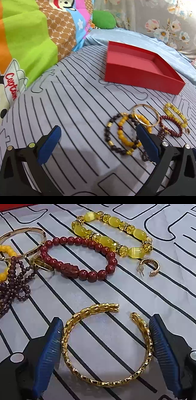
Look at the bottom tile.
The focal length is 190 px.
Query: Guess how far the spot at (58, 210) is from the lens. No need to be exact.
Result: About 208 millimeters from the camera.
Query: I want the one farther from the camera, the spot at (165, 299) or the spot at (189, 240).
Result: That's the spot at (189, 240).
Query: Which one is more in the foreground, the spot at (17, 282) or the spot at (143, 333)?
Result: That would be the spot at (143, 333).
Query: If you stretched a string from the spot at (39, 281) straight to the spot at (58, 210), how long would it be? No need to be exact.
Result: Around 109 millimeters, point to point.
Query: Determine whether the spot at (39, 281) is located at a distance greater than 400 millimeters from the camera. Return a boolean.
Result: False
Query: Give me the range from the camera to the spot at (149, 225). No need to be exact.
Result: 176 millimeters or so.
